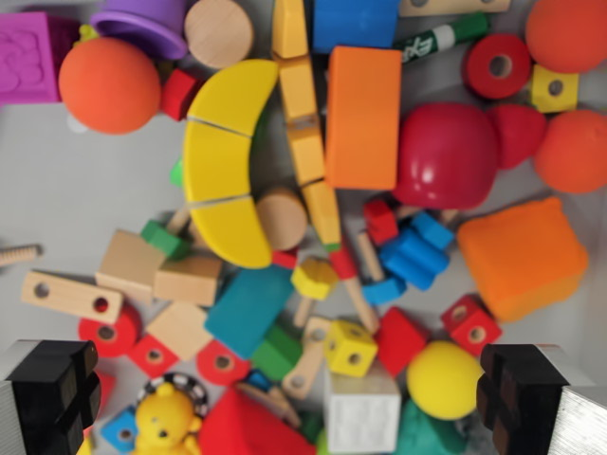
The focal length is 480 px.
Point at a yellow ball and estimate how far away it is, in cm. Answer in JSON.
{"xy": [443, 374], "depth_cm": 38.2}
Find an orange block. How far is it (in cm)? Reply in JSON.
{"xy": [525, 256], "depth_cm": 37.0}
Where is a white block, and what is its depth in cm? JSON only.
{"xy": [361, 405], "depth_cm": 39.0}
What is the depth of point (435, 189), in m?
0.32
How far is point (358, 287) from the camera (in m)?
0.40
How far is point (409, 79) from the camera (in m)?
0.37
